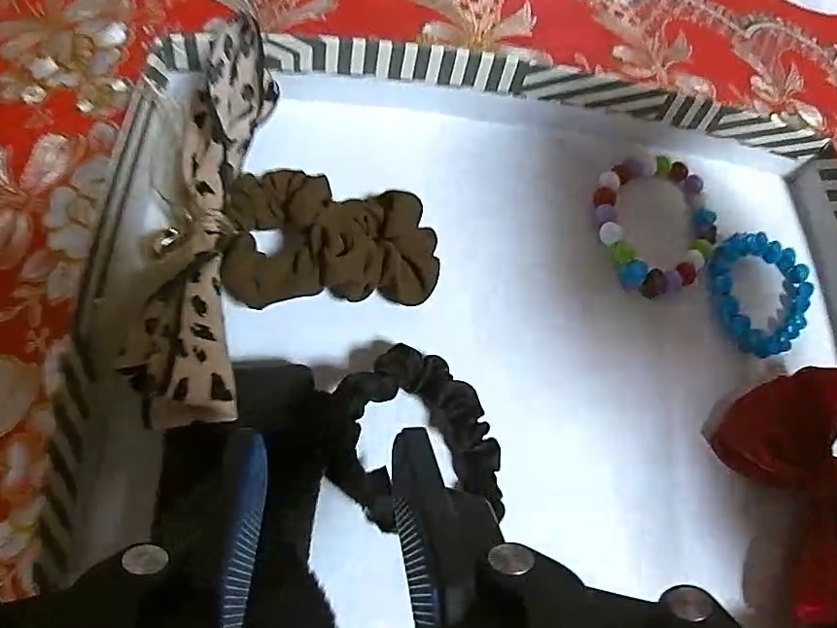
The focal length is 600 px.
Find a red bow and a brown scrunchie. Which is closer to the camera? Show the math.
Red bow: at (776, 436), depth ~ 17.9 cm
Brown scrunchie: at (360, 248), depth ~ 20.2 cm
Depths: 17.9 < 20.2
Closer to the camera: red bow
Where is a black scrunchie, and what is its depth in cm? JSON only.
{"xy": [452, 401], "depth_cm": 18.7}
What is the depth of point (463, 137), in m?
0.242
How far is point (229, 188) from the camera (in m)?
0.205
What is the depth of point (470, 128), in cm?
24.4
